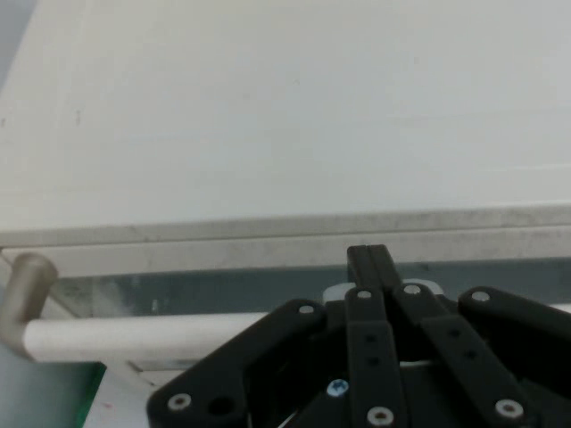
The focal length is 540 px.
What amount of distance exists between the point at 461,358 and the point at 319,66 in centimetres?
20.6

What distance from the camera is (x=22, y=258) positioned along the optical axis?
0.264 meters

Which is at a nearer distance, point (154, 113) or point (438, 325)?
point (438, 325)

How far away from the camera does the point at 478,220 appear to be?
23.8cm

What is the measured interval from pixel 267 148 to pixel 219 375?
161 millimetres

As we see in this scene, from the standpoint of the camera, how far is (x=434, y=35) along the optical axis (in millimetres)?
286

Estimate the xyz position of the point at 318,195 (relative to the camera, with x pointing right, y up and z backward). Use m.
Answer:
(0.014, 0.008, -0.243)

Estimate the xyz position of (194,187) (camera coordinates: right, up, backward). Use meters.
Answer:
(-0.043, 0.012, -0.253)

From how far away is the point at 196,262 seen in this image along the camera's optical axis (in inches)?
10.47

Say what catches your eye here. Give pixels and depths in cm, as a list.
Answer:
- handle bar [161, 334]: 23.6 cm

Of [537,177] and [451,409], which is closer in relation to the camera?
[451,409]

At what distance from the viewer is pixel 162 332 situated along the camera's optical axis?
237 mm

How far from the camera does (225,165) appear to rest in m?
0.258

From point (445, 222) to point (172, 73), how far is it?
0.164 m

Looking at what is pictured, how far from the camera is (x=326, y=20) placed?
30.2 centimetres

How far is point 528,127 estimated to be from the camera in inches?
9.80
